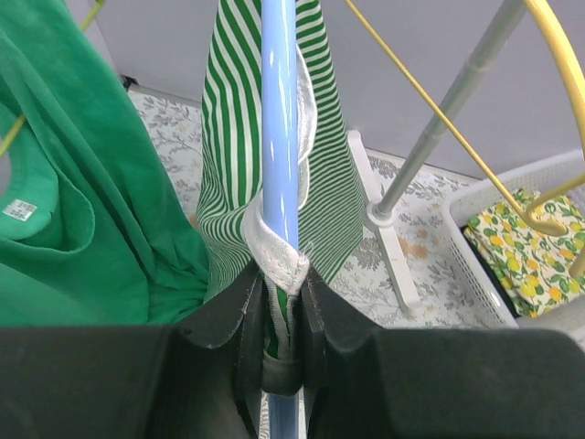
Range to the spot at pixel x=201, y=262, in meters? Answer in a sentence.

The spot at pixel x=201, y=262 lies at roughly 0.555 m from the camera.

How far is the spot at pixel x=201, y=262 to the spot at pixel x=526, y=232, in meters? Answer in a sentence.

Measured in 3D, the distance from the spot at pixel x=201, y=262 to the spot at pixel x=526, y=232 is 0.569 m.

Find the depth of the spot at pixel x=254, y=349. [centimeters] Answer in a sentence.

The range from the camera to the spot at pixel x=254, y=349 is 8.6 cm.

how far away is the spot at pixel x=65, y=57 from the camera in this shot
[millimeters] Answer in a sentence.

From the lens, the spot at pixel x=65, y=57 is about 270 mm away.

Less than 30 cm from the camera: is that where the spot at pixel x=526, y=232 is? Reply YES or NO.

NO

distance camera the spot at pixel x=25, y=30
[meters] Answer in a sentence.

Along the camera's viewing axis, the spot at pixel x=25, y=30 is 0.242 m out.

